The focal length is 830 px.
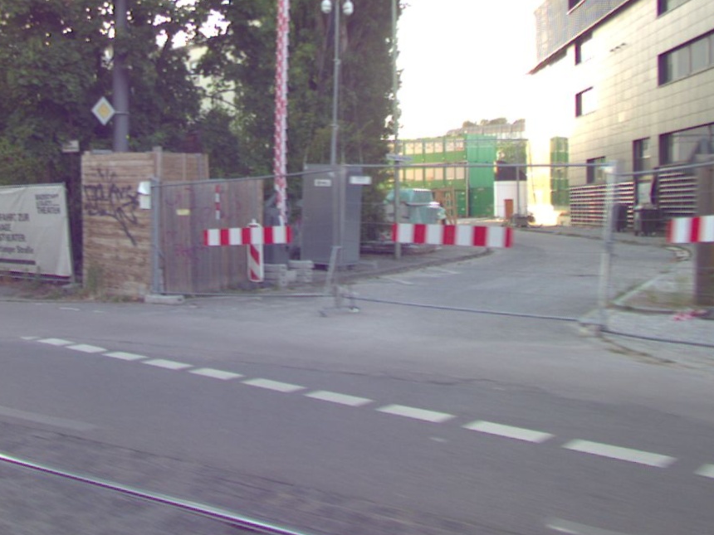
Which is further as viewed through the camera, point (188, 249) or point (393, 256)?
point (393, 256)

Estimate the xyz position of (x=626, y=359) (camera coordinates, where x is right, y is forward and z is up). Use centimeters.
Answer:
(254, 897, -85)

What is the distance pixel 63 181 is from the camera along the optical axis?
17.8 meters

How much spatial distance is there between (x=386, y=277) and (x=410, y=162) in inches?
162

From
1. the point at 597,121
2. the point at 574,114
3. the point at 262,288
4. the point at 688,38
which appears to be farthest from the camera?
the point at 574,114

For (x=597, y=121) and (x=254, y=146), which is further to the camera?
(x=597, y=121)

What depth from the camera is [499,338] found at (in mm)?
10516

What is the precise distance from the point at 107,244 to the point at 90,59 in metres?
4.13

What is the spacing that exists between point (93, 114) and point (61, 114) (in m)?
0.76

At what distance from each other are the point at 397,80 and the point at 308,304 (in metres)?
14.8

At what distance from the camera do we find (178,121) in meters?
19.0

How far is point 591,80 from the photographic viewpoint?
162 ft

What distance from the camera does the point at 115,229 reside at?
14161mm

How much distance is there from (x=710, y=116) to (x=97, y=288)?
28213 millimetres

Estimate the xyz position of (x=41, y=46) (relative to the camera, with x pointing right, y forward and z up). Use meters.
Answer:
(-6.26, 15.54, 4.30)

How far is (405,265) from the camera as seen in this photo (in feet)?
72.3

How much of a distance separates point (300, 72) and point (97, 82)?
466 cm

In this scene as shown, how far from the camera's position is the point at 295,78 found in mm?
17372

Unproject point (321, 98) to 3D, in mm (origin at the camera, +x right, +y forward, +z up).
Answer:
(-1082, 25813, 5095)

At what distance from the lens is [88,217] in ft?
54.7

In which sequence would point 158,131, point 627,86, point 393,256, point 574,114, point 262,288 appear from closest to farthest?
point 262,288 < point 158,131 < point 393,256 < point 627,86 < point 574,114

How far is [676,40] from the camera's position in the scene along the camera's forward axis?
38033mm

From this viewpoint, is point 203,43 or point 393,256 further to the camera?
point 393,256
